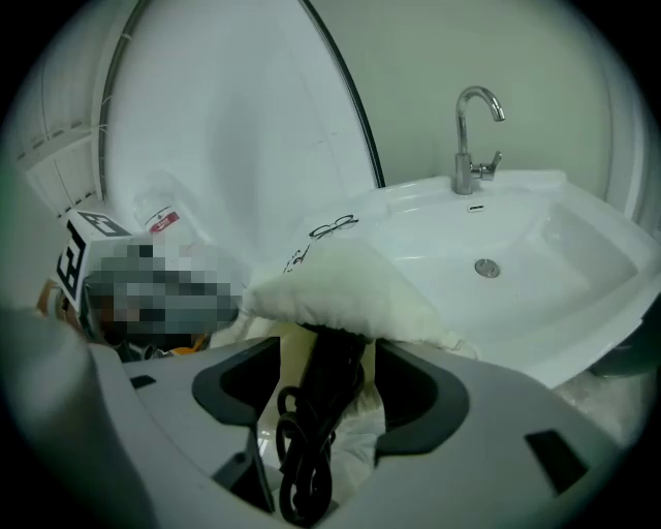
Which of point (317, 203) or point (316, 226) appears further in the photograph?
point (317, 203)

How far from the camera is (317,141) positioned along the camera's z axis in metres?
0.399

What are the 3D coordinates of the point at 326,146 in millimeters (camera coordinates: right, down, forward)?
(-13, -348, 404)

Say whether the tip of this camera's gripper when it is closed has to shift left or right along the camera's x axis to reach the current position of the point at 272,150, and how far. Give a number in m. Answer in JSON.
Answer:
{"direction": "left", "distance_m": 0.192}

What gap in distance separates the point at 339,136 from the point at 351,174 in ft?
0.381

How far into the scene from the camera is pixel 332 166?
0.440 metres

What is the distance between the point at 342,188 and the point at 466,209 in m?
0.365

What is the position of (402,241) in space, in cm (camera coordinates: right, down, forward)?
(19.2, -5.7, 39.8)

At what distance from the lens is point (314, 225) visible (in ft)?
1.563

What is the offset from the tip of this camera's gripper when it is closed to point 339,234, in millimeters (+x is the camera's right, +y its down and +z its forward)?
(29, -131, 317)

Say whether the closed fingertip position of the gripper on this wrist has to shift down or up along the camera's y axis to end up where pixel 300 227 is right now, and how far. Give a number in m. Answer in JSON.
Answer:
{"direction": "up", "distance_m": 0.166}

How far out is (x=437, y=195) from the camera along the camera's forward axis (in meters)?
0.373

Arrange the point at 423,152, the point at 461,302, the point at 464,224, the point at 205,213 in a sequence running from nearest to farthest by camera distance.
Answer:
the point at 461,302 < the point at 464,224 < the point at 423,152 < the point at 205,213

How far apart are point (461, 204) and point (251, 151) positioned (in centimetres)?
68.3

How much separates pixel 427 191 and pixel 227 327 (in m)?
0.532

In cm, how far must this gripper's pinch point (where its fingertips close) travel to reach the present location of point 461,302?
33.9

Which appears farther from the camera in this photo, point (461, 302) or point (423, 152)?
point (423, 152)

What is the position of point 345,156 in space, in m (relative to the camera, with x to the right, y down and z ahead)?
(0.043, -0.315, 0.412)

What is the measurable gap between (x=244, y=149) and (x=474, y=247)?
807 mm

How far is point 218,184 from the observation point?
574mm

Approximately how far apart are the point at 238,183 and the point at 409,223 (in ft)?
2.149

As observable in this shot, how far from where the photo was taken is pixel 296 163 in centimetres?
45.8

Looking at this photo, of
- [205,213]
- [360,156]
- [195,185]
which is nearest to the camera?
[360,156]

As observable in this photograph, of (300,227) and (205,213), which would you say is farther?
(205,213)

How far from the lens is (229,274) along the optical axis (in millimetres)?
951

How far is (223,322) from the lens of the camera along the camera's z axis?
111mm

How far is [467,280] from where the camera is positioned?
303mm
